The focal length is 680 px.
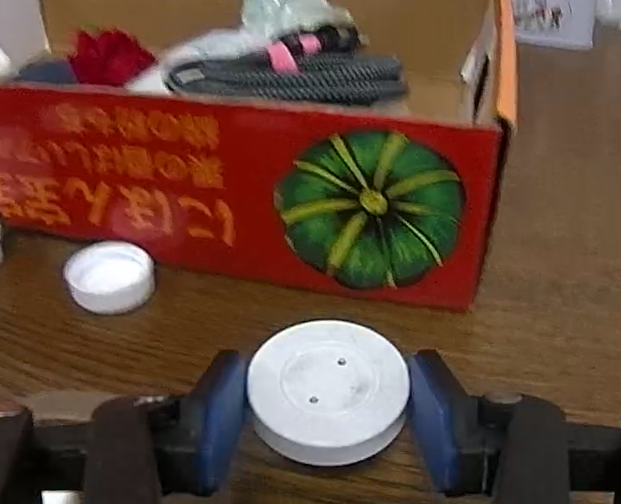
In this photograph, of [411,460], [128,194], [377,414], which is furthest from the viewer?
[128,194]

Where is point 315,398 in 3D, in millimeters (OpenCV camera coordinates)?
(1, 30, 135)

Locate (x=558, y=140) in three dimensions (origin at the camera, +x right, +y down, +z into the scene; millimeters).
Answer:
(136, -60, 352)

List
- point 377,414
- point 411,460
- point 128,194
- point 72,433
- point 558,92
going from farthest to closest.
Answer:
point 558,92 > point 128,194 > point 411,460 > point 377,414 > point 72,433

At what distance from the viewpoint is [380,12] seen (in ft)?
1.298

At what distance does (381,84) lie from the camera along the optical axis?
0.223m

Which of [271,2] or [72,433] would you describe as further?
[271,2]

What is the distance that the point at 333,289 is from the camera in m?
0.236

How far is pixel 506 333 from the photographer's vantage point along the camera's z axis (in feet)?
0.728

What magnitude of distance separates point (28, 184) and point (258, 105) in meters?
0.105

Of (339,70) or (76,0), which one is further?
(76,0)

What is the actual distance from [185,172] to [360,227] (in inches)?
2.39

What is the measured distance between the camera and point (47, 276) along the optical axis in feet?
0.806

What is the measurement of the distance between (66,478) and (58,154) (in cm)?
16.6

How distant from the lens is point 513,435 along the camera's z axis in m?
0.086

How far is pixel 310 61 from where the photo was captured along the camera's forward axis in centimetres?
27.9

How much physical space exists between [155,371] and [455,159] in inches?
4.44

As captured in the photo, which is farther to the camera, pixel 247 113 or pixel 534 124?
pixel 534 124

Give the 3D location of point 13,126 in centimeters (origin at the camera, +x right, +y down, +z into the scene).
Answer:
(-10.9, -4.5, 22.9)

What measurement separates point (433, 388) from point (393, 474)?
7.1 centimetres

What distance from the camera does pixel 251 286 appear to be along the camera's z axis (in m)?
0.243

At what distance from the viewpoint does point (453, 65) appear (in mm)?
404

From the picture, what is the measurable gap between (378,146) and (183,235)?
0.265 ft
